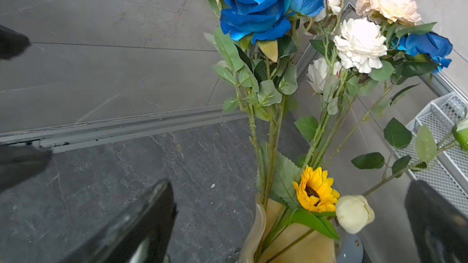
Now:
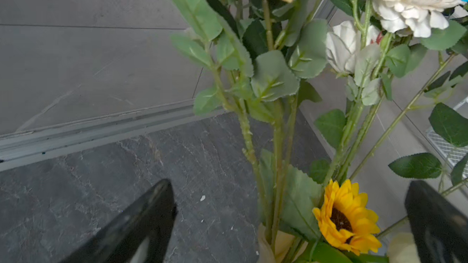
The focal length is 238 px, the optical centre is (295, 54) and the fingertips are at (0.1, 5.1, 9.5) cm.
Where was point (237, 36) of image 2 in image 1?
[251, 70]
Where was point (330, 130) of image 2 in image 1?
[305, 129]
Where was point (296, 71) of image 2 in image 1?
[282, 90]
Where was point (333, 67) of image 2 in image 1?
[312, 87]
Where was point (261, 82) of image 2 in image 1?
[262, 95]
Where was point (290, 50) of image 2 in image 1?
[279, 78]
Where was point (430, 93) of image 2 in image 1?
[376, 109]
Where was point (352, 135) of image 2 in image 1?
[322, 134]
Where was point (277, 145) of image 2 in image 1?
[271, 136]
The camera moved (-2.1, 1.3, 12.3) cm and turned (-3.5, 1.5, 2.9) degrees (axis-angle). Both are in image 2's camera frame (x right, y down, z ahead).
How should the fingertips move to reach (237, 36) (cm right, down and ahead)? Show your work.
Same point in image 1: (251, 70)
Lens distortion: small, but non-square pixels can throw off triangulation
Depth by eye: about 12.8 cm
Right of the camera = (x - centre x) * depth / focal length = (237 - 295) * 12.8 / 238 = -3.1 cm
Down from the camera = (y - centre y) * depth / focal length = (36 - 54) * 12.8 / 238 = -1.0 cm
From the fingertips = (right, down, depth) - fingertips = (-3.1, -1.0, 12.8) - (0.1, 5.1, 9.5) = (-3.2, -6.1, 3.3) cm
If I closed now, would that point be between the fingertips? no
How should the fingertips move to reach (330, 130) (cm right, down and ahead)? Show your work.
Same point in image 1: (305, 129)
Lens distortion: small
Corrected for the turn = (305, 129) rotated by (3.5, -1.5, -2.9) degrees = (302, 113)
Disparity in x = 302 - 330 = -28 px
Pixels from centre = 302 - 295 = 7 px
Depth = (focal length * move right - pixels from centre * move ahead) / disparity = (238 * (-2.1) - 7 * 12.3) / (-28) = (-499.8 - 86.1) / (-28) = -585.9 / (-28) = 20.9 cm
Right of the camera: about 3.1 cm
Down from the camera: about 6.3 cm
From the fingertips = (right, down, depth) - fingertips = (3.1, 6.3, 20.9) - (0.1, 5.1, 9.5) = (3.0, 1.2, 11.4) cm
If I closed now, would that point be between the fingertips? no
